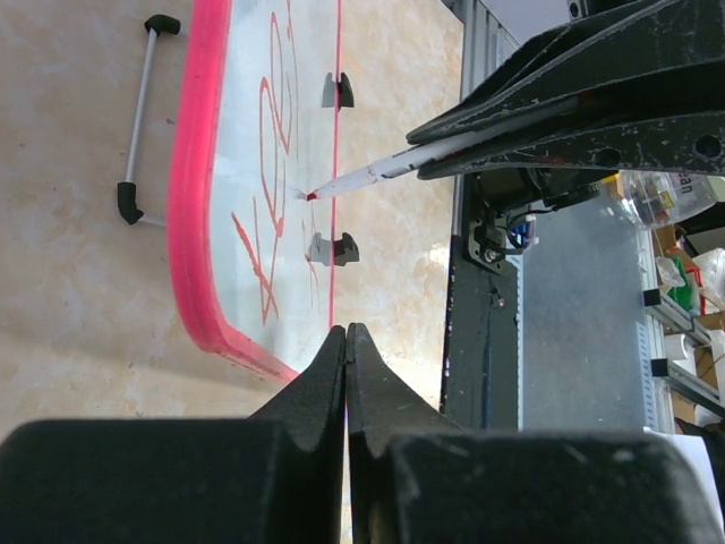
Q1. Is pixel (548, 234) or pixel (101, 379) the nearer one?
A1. pixel (101, 379)

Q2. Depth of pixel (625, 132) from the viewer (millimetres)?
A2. approximately 172 millimeters

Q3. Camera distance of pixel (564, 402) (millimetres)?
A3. approximately 606 millimeters

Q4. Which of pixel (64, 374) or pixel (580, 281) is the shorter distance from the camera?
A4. pixel (64, 374)

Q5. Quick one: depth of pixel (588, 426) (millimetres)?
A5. approximately 635 millimeters

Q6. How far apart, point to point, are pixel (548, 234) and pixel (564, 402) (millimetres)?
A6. approximately 227 millimeters

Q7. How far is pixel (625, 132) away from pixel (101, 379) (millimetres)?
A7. approximately 279 millimeters

